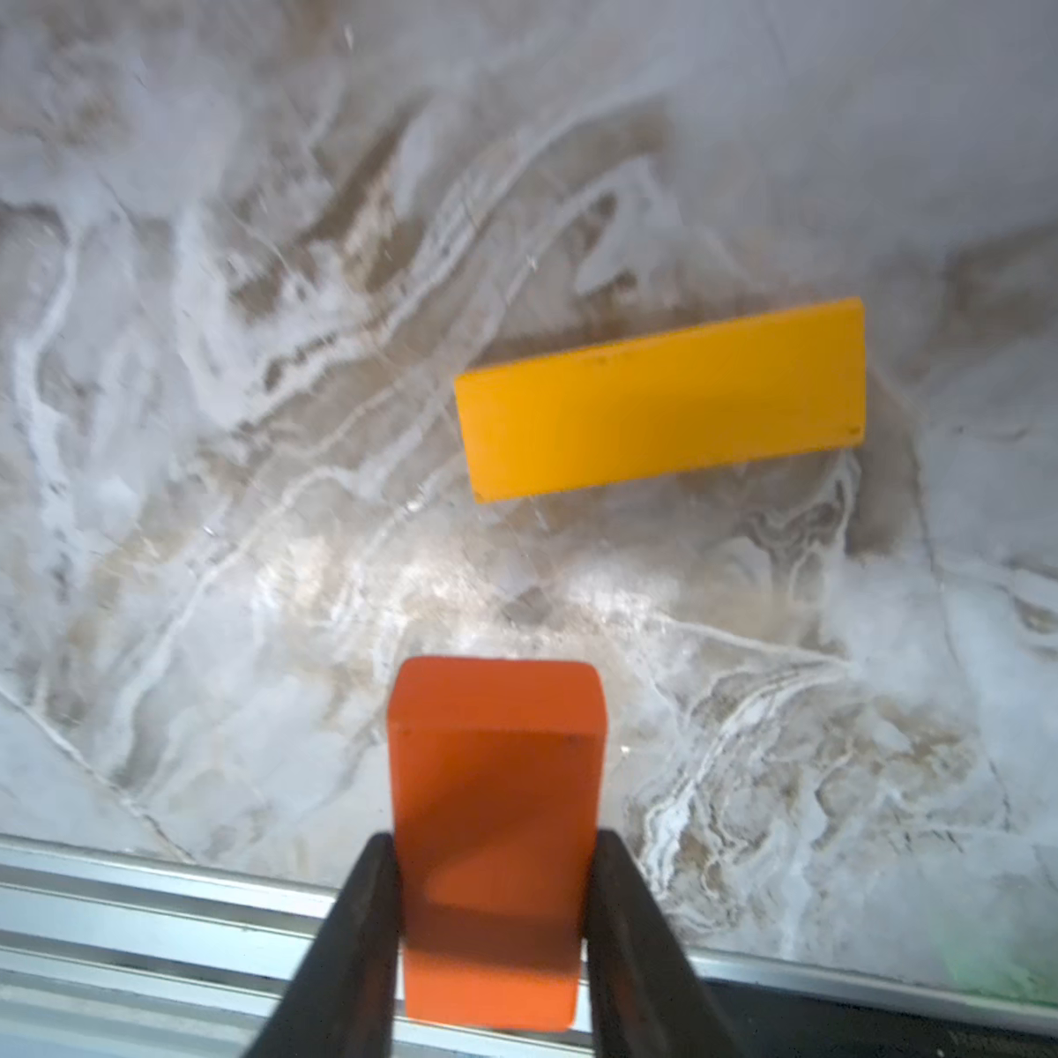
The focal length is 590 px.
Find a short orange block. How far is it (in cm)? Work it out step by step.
Location: (498, 729)
Edges: (394, 839), (594, 847)
Apparent size = √((594 - 394)² + (847 - 839)²) = 200 px
Physical size ≈ 2.8 cm
Depth = focal length · physical size / apparent size = 590 · 2.8 / 200 = 8.3 cm
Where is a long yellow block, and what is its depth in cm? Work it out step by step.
Location: (715, 394)
Edges: (464, 440), (864, 369)
Apparent size = √((864 - 464)² + (440 - 369)²) = 406 px
Physical size ≈ 8.9 cm
Depth = focal length · physical size / apparent size = 590 · 8.9 / 406 = 12.9 cm
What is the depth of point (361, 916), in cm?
7.5
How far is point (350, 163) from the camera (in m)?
0.141
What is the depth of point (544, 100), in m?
0.134
